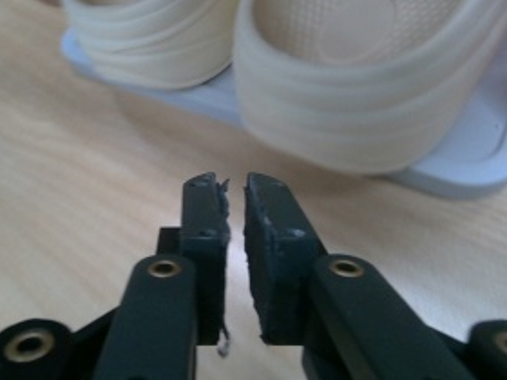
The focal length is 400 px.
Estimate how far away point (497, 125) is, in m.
0.147
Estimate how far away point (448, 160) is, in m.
0.145
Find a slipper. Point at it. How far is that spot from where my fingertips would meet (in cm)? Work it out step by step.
Where the fingertips would meet: at (231, 209), depth ≈ 11.2 cm
Slipper: at (368, 44), depth ≈ 14.5 cm
Forward = object depth - fingertip depth = 14.5 - 11.2 = 3.3 cm
Right of the fingertips ≈ 5.3 cm
Down from the fingertips ≈ -5.9 cm
Straight-line distance = sqrt(forward^2 + right^2 + down^2) = sqrt(3.3^2 + 5.3^2 + (-5.9)^2) = 8.6 cm
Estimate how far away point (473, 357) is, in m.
0.053
